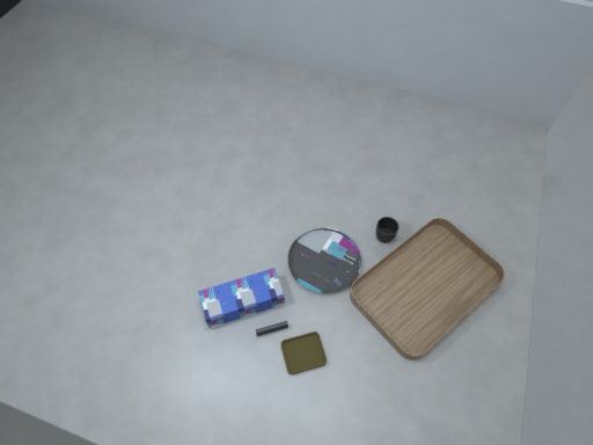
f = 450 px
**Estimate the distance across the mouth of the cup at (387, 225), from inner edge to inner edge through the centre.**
4.7cm

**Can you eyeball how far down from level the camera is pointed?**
58 deg

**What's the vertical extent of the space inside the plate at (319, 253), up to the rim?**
1.0cm

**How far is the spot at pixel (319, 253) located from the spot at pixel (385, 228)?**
17.7cm

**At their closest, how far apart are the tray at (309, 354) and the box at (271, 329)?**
2.5cm

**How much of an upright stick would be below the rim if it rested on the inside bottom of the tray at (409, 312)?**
2.9cm

